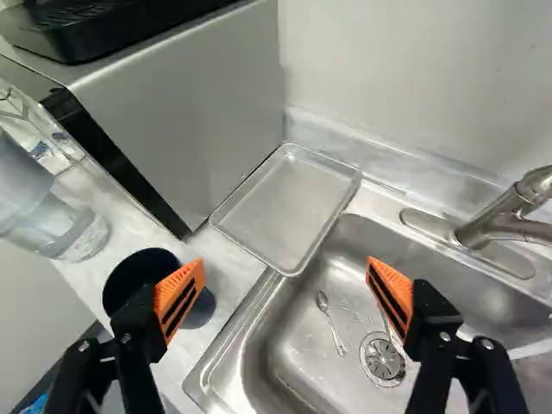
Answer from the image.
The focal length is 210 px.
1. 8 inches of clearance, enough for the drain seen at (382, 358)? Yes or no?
Yes.
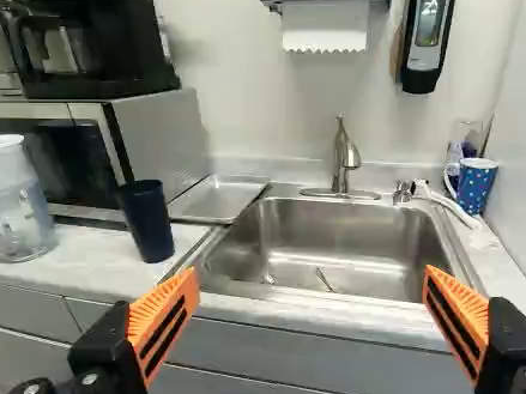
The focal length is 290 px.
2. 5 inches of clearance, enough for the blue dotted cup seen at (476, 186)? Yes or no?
Yes.
